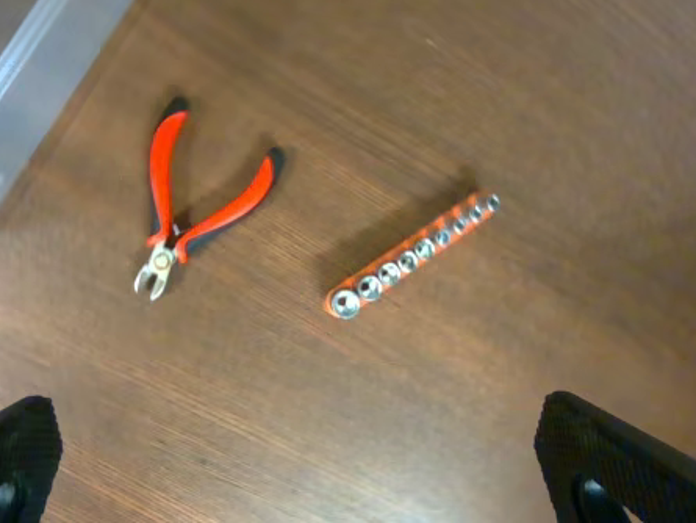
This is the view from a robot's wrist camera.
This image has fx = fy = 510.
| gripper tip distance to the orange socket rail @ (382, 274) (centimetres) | 20.2 |
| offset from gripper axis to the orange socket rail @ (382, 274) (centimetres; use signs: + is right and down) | [4.6, 7.2] |
